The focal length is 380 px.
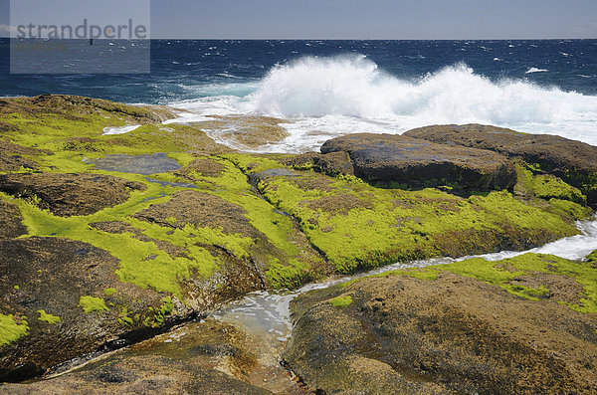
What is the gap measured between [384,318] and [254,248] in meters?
4.08

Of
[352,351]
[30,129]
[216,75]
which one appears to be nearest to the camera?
[352,351]

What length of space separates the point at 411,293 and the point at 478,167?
8.26 m

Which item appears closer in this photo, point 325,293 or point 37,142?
point 325,293

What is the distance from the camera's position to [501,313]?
20.9 feet

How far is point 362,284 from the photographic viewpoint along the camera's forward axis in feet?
26.5

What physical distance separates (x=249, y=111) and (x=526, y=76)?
174 feet

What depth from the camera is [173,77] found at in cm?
6269

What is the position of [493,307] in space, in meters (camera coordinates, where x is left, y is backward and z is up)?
(-3.35, -6.60, -1.90)

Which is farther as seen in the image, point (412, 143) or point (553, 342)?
point (412, 143)

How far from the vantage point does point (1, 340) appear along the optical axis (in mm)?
5598

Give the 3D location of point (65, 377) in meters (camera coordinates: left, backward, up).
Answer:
(3.07, -5.04, -2.37)

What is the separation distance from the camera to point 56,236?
8266 millimetres

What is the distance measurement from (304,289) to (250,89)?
4513 cm

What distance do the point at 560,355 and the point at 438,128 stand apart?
1598cm

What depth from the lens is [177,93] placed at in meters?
46.4

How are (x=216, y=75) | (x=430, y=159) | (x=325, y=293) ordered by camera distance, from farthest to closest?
1. (x=216, y=75)
2. (x=430, y=159)
3. (x=325, y=293)

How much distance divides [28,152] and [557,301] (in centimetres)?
1567

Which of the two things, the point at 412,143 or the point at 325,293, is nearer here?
the point at 325,293

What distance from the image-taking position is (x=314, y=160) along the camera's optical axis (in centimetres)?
1585

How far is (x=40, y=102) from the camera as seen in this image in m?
22.8

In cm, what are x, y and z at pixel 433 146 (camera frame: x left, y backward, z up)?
(-557, -1582, 210)

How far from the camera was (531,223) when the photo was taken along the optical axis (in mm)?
12211
